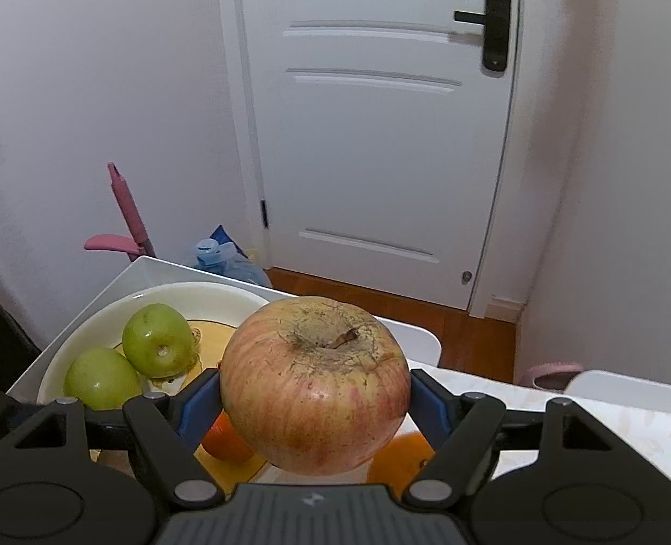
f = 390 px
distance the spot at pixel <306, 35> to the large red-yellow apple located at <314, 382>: 110.7 cm.
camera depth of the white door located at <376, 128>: 108.5 cm.
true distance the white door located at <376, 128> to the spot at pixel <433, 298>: 64.1 cm.
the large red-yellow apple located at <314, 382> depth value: 10.9 cm.
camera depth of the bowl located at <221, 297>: 31.1 cm.
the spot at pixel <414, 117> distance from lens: 102.6 cm.
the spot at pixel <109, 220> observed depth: 81.7 cm.
